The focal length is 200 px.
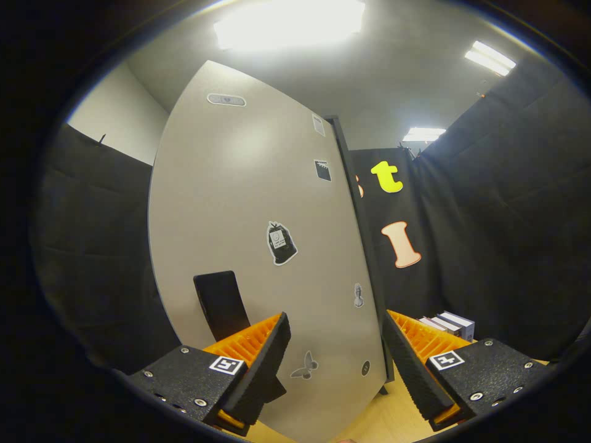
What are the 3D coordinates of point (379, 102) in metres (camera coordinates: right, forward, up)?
(0.855, 1.760, 1.578)

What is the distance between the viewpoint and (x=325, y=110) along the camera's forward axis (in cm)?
191.7

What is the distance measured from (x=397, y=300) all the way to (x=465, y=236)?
0.582m

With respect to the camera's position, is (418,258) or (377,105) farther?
(377,105)

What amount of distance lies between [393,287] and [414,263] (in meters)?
0.212

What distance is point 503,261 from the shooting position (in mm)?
508

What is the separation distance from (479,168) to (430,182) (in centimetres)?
47.9

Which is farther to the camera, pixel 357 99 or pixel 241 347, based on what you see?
pixel 357 99

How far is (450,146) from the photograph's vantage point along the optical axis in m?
0.815

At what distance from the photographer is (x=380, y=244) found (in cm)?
111.6

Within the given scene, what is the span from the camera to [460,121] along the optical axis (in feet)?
2.130

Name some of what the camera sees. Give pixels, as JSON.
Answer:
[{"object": "tall pale grey cabinet door", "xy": [258, 234]}, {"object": "black handle", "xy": [221, 306]}]

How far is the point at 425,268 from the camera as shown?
100.5 cm

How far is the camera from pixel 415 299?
955 millimetres

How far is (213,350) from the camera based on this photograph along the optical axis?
8.4 cm

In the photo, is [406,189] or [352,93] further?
[352,93]

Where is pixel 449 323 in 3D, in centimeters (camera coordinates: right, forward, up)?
(42.6, 37.8, -34.4)

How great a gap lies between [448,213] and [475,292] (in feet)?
1.847
